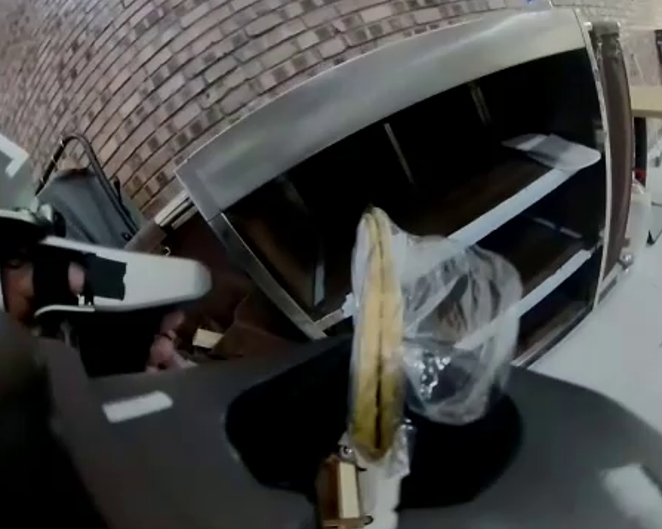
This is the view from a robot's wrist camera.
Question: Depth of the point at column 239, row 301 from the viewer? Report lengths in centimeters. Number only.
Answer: 38.6

